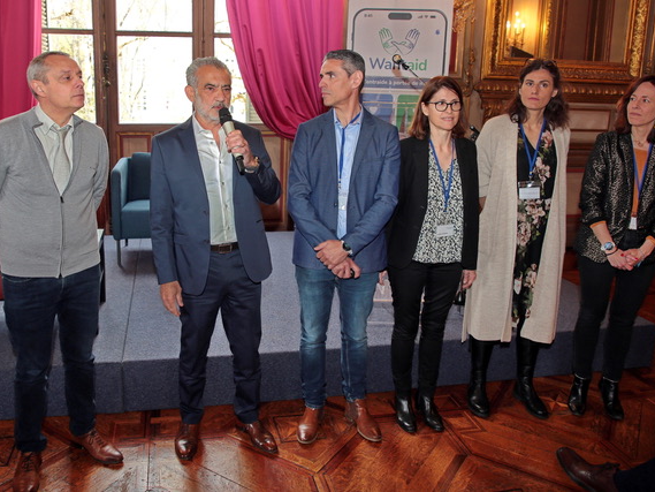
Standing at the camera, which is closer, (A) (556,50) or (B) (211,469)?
(B) (211,469)

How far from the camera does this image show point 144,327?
308cm

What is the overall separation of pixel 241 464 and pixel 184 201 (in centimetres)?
110

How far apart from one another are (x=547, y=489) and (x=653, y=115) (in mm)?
1647

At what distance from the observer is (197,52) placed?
18.0ft

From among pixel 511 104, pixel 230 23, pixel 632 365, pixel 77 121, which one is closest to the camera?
pixel 77 121

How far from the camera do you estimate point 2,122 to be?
1972 millimetres

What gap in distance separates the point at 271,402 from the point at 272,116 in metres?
3.25

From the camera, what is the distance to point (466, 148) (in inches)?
96.2

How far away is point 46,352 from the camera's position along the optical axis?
6.97ft

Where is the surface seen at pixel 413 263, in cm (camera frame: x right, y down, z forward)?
(36, 7, 242)

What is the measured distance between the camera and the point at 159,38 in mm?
5436

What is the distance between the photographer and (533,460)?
8.18 ft

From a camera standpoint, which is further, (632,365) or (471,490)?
(632,365)

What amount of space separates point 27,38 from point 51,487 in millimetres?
4026

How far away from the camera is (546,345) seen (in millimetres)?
2833

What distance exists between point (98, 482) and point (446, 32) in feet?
9.81

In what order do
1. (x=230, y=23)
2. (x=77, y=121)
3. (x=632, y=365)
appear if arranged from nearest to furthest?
1. (x=77, y=121)
2. (x=632, y=365)
3. (x=230, y=23)

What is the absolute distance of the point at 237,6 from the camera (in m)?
5.20

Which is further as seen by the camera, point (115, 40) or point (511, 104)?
point (115, 40)

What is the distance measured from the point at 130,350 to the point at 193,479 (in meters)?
0.77

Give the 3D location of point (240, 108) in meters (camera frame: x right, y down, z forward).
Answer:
(-0.87, -1.36, 5.80)

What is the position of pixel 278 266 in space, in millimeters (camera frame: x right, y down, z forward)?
(-373, 156, 4394)
